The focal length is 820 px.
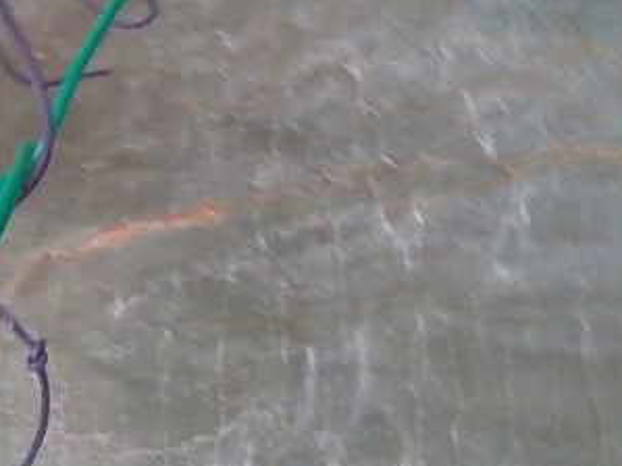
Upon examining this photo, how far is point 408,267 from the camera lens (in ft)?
0.622

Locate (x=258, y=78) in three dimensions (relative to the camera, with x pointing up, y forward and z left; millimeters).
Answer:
(46, 239, 16)

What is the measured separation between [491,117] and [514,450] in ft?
0.248

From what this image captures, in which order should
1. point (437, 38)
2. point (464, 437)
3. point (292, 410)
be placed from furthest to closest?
1. point (437, 38)
2. point (292, 410)
3. point (464, 437)

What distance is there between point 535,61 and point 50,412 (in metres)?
0.160

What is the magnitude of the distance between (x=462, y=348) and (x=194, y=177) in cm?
9.8

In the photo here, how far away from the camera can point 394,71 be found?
8.43 inches

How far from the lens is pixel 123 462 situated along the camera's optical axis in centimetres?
20.8

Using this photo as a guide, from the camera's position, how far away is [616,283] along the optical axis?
16.5cm

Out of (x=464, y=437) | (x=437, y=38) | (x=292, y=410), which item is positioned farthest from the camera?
(x=437, y=38)

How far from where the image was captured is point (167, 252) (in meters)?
0.230

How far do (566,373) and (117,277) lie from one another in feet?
0.426

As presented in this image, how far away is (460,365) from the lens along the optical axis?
0.174 metres

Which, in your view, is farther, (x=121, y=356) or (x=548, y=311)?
(x=121, y=356)

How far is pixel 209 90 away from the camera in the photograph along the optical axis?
0.813 ft

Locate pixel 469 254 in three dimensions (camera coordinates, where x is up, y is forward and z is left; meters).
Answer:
(-0.005, 0.183, -0.034)

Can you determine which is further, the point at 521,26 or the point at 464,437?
the point at 521,26

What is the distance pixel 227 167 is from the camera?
0.231 metres

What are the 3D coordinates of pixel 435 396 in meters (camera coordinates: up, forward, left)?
(-0.034, 0.175, -0.026)

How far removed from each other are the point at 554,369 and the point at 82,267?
144 mm

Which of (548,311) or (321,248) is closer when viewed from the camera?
(548,311)

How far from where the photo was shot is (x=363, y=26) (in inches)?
8.90
